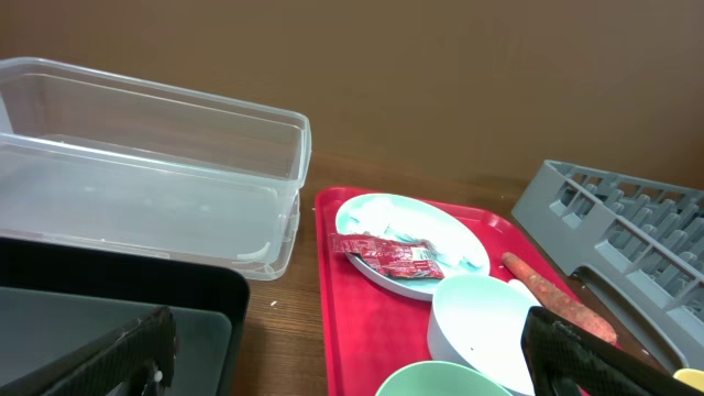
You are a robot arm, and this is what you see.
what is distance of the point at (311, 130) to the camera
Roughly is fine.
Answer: The point at (311, 130) sits about 60 centimeters away.
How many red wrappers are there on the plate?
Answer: Just one
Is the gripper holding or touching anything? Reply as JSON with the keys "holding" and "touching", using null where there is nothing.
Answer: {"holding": null, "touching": null}
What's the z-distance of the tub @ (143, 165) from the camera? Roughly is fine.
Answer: Estimated at 26 centimeters.
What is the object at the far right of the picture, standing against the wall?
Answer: It is a grey plastic rack with rows of slots.
